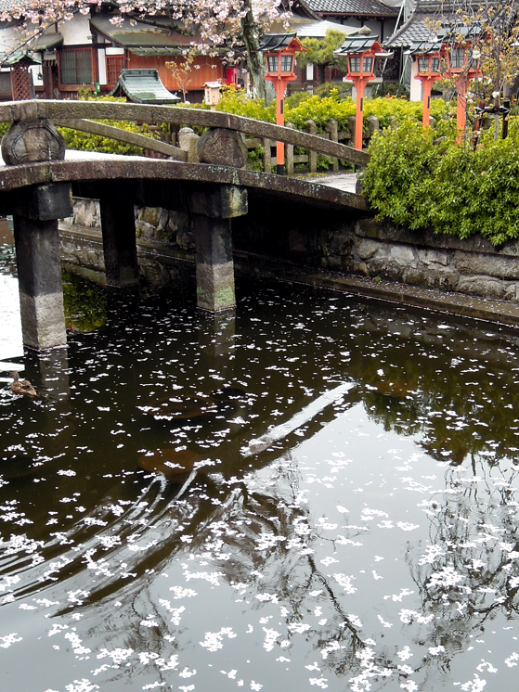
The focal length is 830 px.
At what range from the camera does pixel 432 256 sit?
12.1 meters

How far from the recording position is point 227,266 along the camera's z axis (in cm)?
1191

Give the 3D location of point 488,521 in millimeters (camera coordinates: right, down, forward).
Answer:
(1713, 1316, 6215)

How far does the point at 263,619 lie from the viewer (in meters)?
5.05

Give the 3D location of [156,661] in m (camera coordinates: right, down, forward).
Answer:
(-0.58, 1.79, 4.66)

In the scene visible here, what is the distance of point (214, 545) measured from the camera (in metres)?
5.85

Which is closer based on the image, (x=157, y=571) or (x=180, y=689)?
(x=180, y=689)

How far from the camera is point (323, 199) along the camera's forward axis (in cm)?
1221

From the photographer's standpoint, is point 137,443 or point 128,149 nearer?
point 137,443

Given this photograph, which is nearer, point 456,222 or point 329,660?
point 329,660

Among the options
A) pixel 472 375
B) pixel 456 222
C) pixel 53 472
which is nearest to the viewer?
pixel 53 472

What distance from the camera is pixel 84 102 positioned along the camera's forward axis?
9.46m

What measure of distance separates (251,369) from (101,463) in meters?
2.85

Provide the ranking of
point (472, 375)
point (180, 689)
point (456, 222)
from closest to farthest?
point (180, 689) → point (472, 375) → point (456, 222)

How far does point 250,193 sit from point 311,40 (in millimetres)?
21360

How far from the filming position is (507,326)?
11.0 m

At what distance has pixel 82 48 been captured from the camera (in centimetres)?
3338

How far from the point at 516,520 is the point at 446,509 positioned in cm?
52

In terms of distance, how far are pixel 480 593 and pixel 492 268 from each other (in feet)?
22.4

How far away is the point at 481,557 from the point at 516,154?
22.5 ft

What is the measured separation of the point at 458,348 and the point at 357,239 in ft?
11.0

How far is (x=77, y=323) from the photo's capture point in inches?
464

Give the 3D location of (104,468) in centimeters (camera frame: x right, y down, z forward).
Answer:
(-132, 105, 704)
